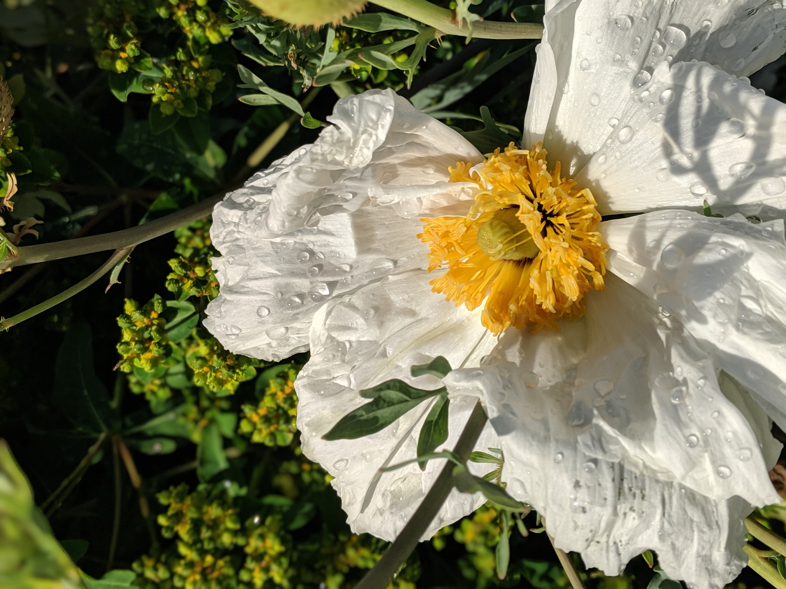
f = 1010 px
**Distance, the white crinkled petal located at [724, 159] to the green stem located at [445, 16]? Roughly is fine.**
The white crinkled petal located at [724, 159] and the green stem located at [445, 16] sit about 6 cm from each other.

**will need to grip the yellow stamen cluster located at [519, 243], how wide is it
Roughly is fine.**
The physical width of the yellow stamen cluster located at [519, 243] comes out to 4 cm.

